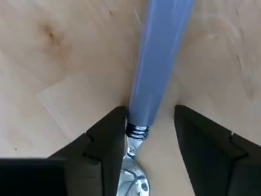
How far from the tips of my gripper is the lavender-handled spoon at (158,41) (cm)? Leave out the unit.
4.2
